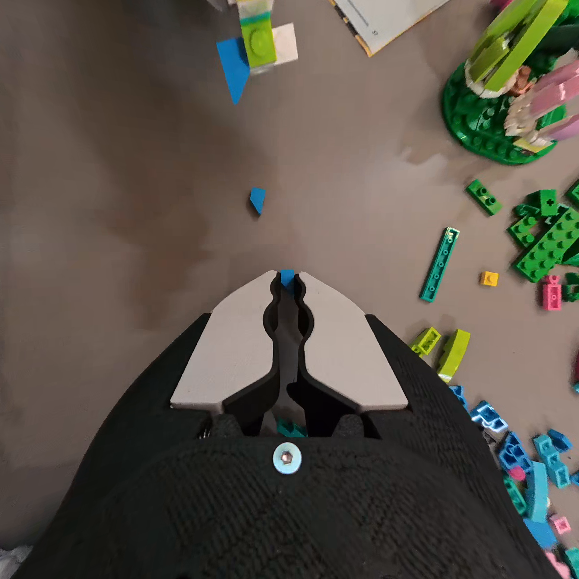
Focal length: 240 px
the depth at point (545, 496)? 147mm
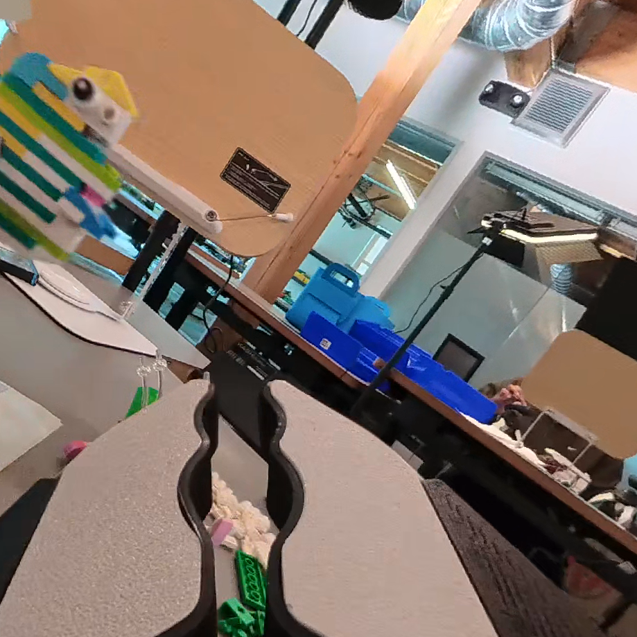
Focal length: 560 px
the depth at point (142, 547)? 74mm
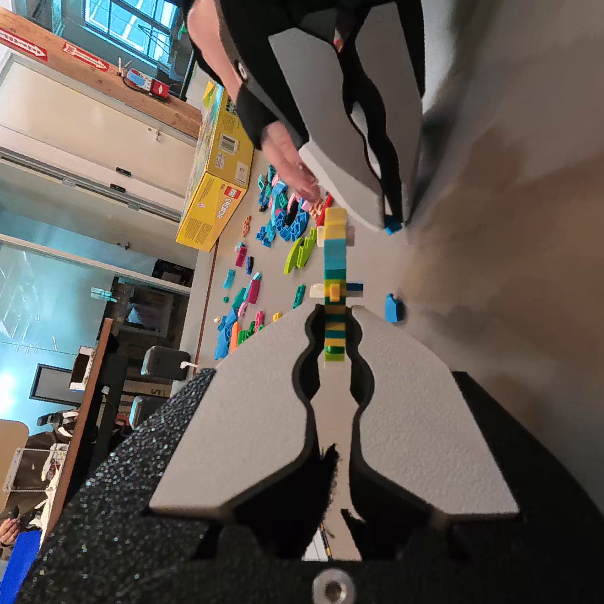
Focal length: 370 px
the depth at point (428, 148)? 198mm
